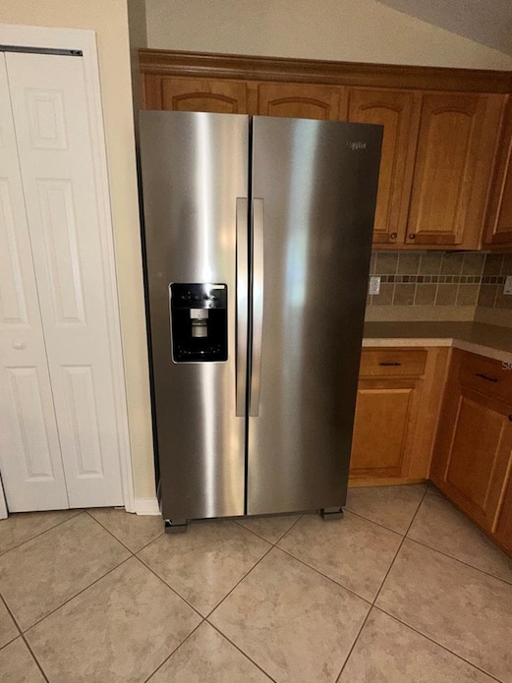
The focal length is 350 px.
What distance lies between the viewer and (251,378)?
60.1 inches

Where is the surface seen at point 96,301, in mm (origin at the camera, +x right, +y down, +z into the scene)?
(-738, -179, 1601)

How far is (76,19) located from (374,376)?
2.00 meters

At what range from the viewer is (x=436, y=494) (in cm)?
211

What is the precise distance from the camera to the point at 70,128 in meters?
1.45

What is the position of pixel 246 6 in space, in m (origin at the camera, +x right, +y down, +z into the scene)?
(-0.06, -1.77, 2.00)

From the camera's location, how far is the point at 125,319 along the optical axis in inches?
65.1

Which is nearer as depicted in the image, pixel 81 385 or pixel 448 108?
pixel 81 385

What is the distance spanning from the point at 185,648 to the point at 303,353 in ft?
3.95

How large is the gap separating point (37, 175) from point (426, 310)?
90.9 inches

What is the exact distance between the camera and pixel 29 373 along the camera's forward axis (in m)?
1.62

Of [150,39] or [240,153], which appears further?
[150,39]

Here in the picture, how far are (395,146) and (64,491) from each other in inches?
100

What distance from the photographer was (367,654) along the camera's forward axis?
1.20 metres

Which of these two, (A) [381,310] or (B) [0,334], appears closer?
(B) [0,334]

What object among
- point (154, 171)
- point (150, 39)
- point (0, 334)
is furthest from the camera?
point (150, 39)

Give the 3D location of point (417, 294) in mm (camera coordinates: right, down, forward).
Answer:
(1056, -299, 2424)

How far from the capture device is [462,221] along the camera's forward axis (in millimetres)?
2115

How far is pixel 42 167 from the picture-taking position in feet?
4.76

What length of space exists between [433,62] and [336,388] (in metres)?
1.97

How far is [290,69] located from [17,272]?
5.32 ft

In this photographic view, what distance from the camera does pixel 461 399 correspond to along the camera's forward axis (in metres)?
1.86

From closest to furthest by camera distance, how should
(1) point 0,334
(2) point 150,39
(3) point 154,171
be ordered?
(3) point 154,171 → (1) point 0,334 → (2) point 150,39
